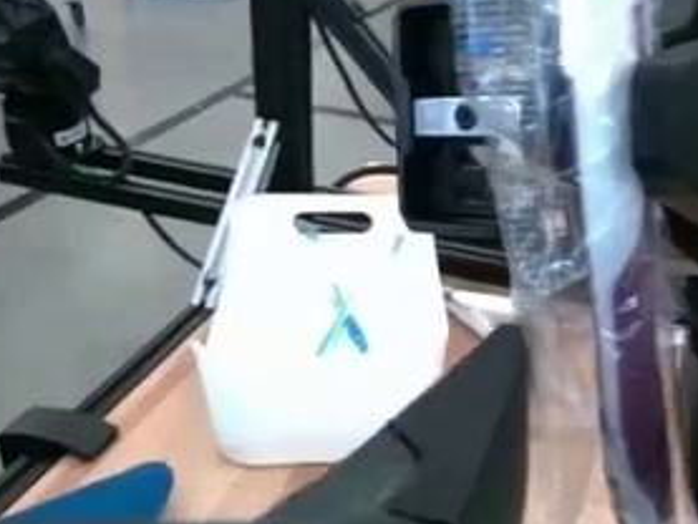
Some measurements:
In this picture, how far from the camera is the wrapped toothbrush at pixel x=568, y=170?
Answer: The camera is 8.6 centimetres from the wrapped toothbrush at pixel x=568, y=170.
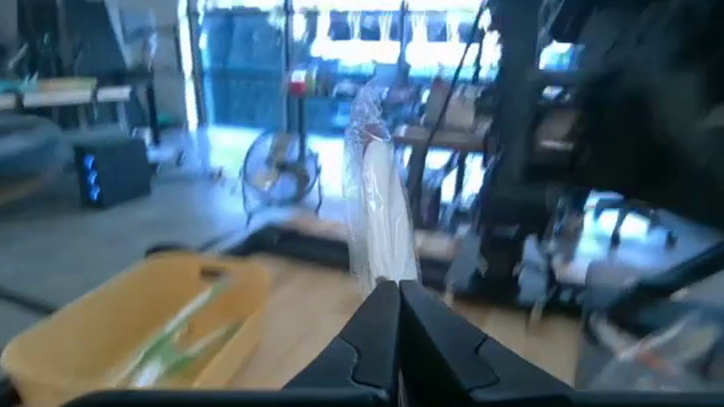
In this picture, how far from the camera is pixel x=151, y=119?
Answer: The camera is 424.3 centimetres from pixel x=151, y=119.
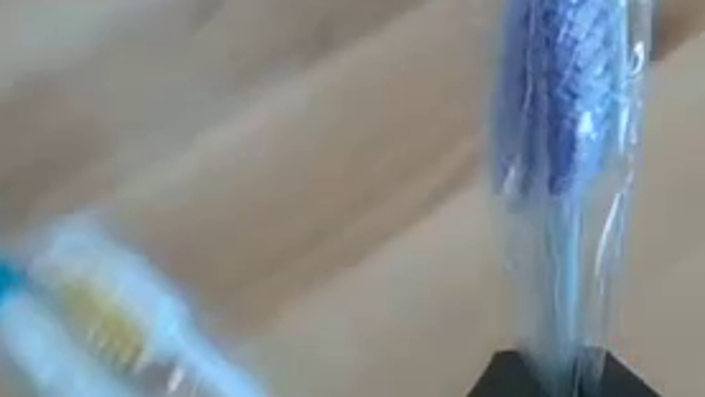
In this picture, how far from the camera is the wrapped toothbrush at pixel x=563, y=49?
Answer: The camera is 10.1 centimetres from the wrapped toothbrush at pixel x=563, y=49.
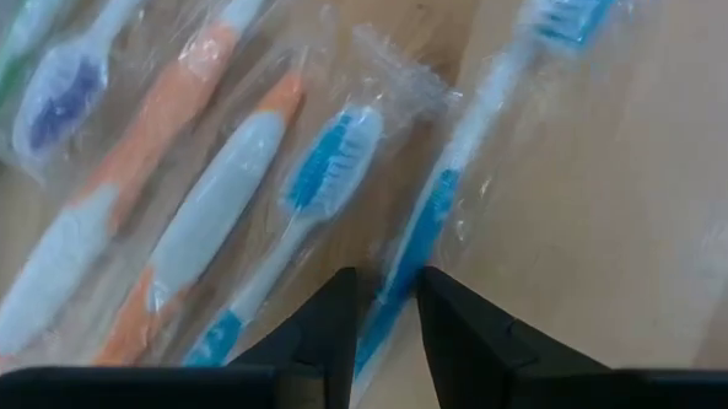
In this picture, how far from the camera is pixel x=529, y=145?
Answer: The camera is 10.5 centimetres from pixel x=529, y=145.
